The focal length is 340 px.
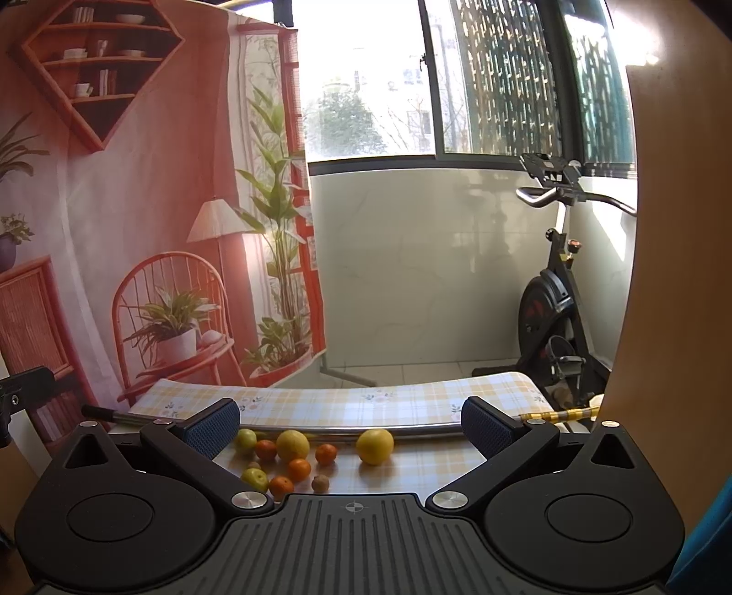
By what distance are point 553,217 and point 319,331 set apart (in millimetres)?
1296

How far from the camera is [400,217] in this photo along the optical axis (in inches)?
59.55

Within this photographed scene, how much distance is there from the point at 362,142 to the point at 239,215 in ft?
2.616

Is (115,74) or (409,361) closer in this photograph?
(115,74)

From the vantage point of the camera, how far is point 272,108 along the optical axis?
1104mm

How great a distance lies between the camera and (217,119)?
3.028ft

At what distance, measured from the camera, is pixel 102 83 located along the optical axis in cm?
56.3

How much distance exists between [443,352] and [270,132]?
4.303 ft

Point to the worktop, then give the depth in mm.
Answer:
[430, 467], 500 mm

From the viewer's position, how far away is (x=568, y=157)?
138.2 centimetres

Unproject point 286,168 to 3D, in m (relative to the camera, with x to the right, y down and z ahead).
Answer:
(-0.249, -0.593, 1.224)

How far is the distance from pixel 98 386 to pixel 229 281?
55.3 centimetres

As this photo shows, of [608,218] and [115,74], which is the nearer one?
[115,74]

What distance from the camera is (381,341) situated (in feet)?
5.619

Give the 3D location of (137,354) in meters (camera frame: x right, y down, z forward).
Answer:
(-0.612, 0.098, 0.843)

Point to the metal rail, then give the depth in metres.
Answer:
[320,430], 0.573 metres

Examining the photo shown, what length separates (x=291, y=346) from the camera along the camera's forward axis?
54.78 inches

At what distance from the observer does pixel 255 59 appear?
967 mm

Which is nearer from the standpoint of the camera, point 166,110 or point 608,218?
point 166,110
